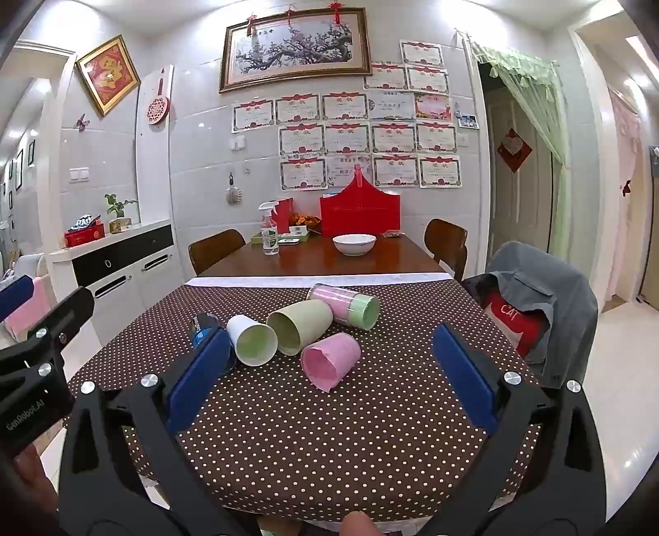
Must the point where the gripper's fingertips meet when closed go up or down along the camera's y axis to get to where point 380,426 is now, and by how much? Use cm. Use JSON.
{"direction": "down", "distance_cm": 17.0}

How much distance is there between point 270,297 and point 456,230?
0.824 meters

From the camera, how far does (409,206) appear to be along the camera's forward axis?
1.461m

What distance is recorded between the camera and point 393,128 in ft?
4.397

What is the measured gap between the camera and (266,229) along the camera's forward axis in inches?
40.45

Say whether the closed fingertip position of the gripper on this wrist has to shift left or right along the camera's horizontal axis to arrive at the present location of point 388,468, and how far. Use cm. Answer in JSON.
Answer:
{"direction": "right", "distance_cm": 5.9}

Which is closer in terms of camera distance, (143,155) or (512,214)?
(143,155)

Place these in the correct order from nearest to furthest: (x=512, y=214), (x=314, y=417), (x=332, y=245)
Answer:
(x=314, y=417)
(x=332, y=245)
(x=512, y=214)

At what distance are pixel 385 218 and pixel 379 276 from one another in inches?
24.98

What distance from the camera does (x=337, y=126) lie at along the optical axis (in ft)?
4.461

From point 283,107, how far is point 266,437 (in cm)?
158.0

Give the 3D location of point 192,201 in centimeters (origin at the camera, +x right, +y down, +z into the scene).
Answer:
(-94.4, -37.3, 153.3)

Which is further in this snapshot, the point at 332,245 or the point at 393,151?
the point at 393,151

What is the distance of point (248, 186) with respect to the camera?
4.878 ft

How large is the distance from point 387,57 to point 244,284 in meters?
1.526

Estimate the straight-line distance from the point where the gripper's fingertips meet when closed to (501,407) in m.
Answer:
0.091

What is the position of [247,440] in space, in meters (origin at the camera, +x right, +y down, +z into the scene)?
(-0.100, 0.221, 0.232)

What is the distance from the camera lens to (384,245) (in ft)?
3.590

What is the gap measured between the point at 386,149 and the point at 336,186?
1.222 ft

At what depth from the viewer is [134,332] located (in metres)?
0.434

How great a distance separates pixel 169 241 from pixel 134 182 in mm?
598

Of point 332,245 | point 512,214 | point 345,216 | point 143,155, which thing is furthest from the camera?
point 512,214

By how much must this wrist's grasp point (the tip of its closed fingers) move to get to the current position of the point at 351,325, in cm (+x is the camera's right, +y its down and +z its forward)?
(3.6, 9.4, 33.2)

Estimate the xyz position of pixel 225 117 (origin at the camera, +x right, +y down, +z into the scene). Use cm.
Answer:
(-68.4, -89.2, 136.7)

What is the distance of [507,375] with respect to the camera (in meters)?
0.064

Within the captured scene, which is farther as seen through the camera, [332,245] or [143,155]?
[143,155]

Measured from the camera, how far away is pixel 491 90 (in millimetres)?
1729
